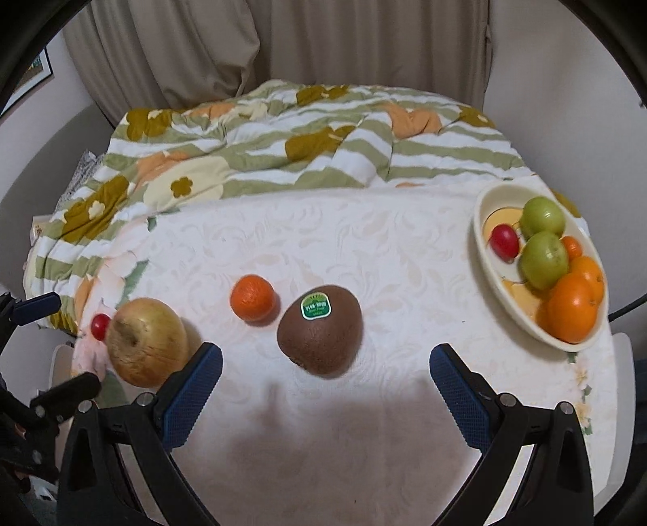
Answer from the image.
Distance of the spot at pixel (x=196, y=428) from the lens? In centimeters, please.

Approximately 15.2 centimeters.

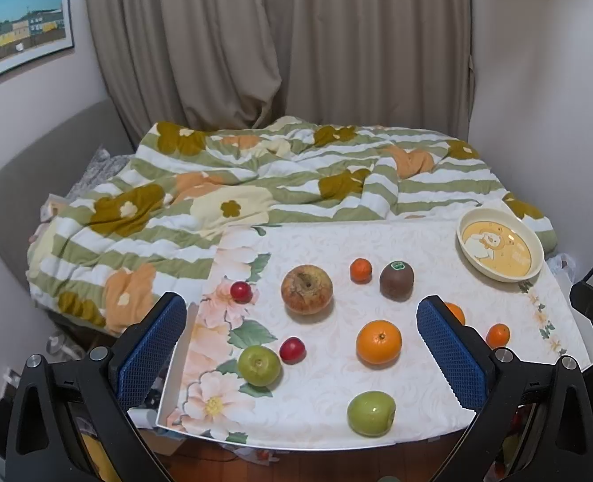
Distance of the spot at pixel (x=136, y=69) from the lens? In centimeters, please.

Approximately 113.6 centimeters.

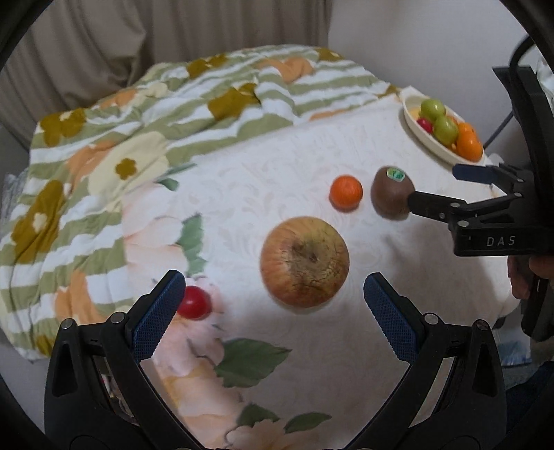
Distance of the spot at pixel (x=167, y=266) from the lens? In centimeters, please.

Approximately 19.6 centimeters.

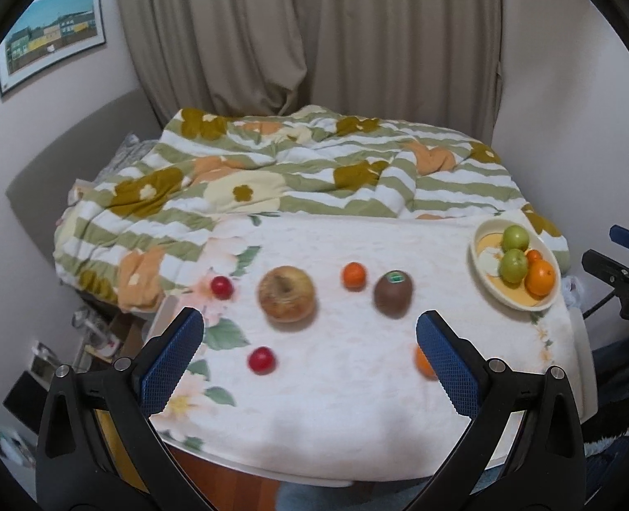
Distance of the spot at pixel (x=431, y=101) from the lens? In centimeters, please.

Approximately 115.7 centimeters.

